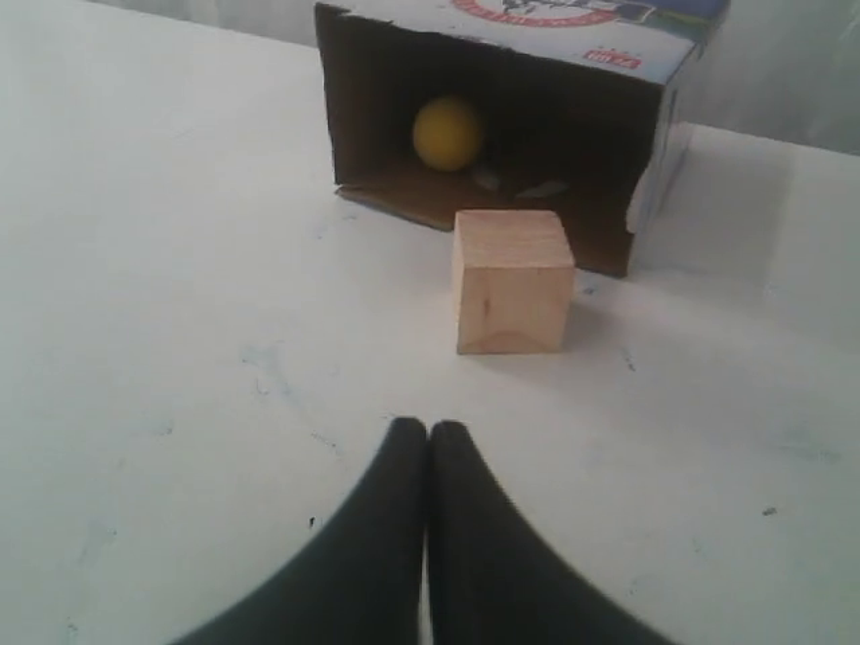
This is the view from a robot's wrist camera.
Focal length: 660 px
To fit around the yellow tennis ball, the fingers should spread 57 mm.
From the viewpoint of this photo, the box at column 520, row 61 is 397 mm away.
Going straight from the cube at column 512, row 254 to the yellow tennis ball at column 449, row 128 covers 203 mm.
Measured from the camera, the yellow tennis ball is 523 mm away.
